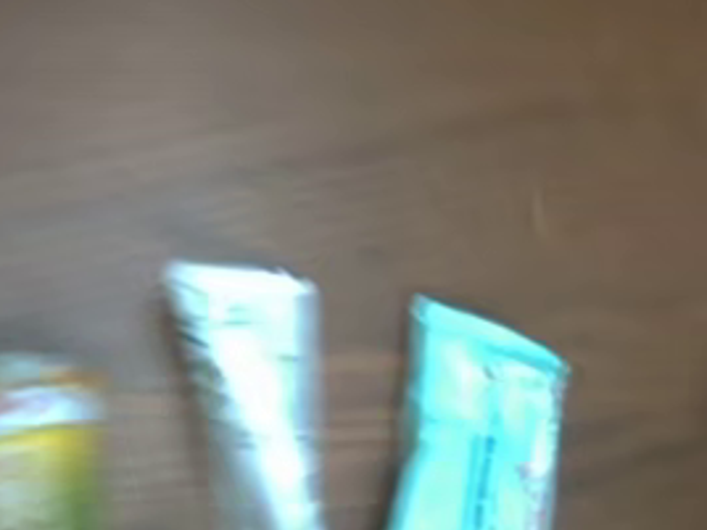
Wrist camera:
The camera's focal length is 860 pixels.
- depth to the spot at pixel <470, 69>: 18 in
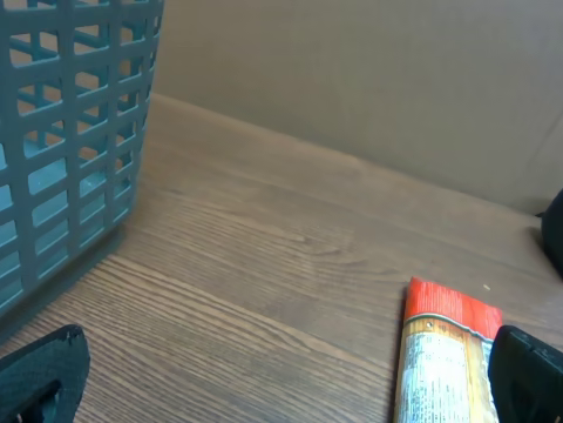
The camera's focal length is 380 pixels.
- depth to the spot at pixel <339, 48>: 22 in
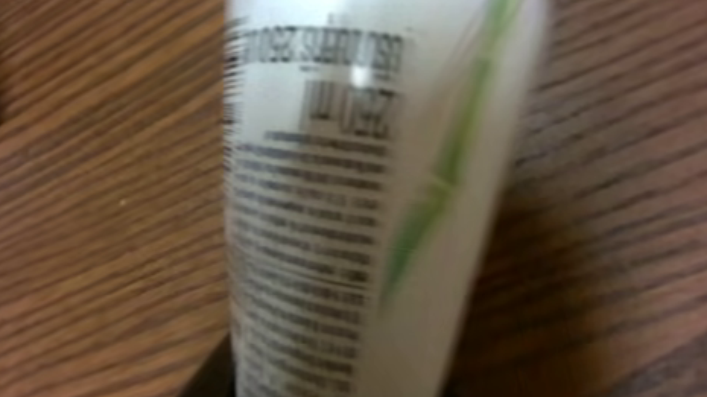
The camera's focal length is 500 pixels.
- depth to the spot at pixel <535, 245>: 4 in
